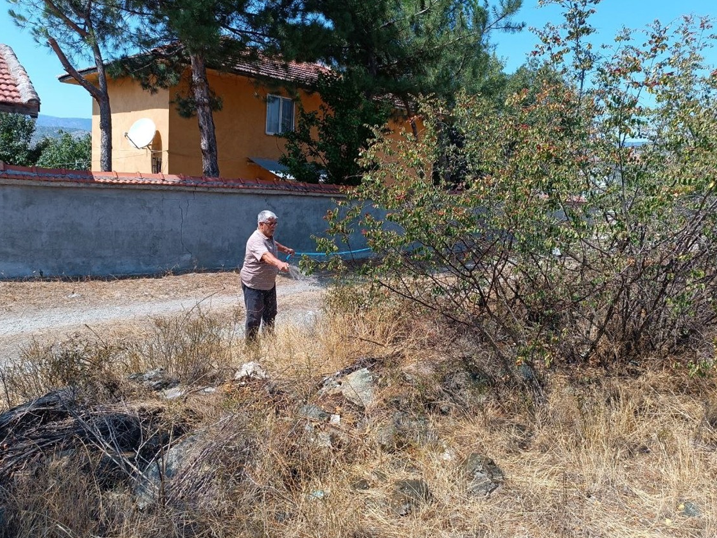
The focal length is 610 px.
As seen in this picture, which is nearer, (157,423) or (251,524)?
(251,524)

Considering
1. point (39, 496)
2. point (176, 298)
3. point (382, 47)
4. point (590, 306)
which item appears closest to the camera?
point (39, 496)

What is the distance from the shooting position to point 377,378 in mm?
4999

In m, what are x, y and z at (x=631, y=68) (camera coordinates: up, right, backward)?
(1.61, 2.19, -4.87)

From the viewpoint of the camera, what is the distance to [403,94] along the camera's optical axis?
1487 cm

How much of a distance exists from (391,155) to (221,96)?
40.8 ft

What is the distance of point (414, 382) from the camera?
16.2 feet

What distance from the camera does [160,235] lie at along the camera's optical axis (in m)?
11.4

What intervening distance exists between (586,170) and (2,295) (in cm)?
831

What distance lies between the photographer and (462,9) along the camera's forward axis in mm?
14649

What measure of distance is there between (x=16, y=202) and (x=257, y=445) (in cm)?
820

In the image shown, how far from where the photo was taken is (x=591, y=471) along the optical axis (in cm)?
400

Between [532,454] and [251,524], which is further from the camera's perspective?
[532,454]

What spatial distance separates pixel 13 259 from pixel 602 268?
9.13m

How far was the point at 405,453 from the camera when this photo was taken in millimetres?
4161

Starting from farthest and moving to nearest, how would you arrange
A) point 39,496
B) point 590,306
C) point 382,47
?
point 382,47
point 590,306
point 39,496

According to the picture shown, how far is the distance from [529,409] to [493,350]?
26.2 inches

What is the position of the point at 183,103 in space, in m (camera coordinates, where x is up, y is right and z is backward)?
(4.02, -4.24, -14.78)

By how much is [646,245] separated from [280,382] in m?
3.05

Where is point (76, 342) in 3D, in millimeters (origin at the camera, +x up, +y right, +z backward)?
(-684, -2633, -5723)

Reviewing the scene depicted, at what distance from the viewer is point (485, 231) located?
16.6 ft

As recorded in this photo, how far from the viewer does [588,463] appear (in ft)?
13.4
